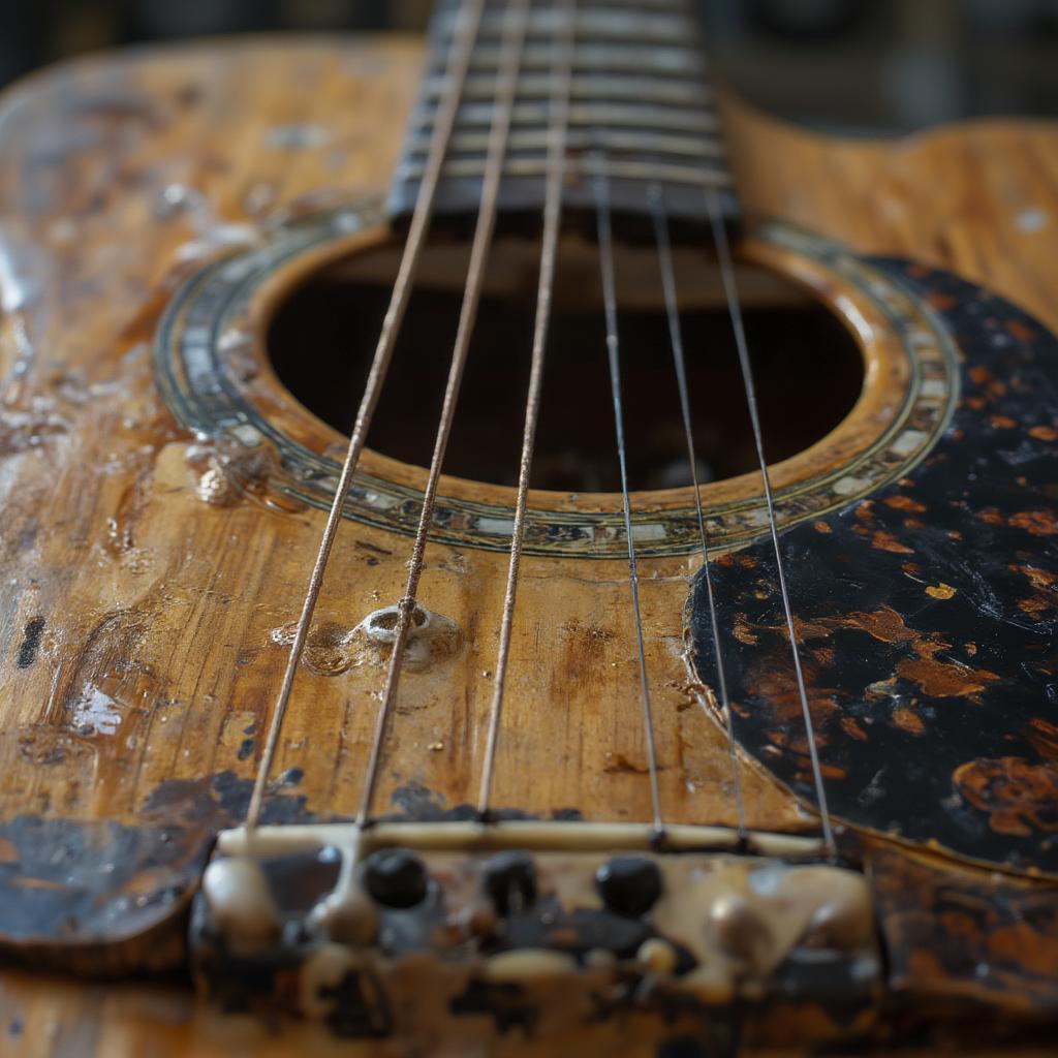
The guitar bridge located at (535, 932) appears at a camera distance of 214 mm.
The camera is separated from pixel (737, 566) by 265 mm.
Seen from the camera, the black bridge pin located at (628, 884) lies at a depth of 216 mm.
The distance between the lens and the dark interior of sound hole located at (573, 377) is 381 mm.
Relative to the camera, pixel (11, 147) sits at a depth of 380 mm.
The range from the camera to pixel (442, 164) is 362 mm.
Pixel (65, 285) appears at a camera distance of 333 mm.
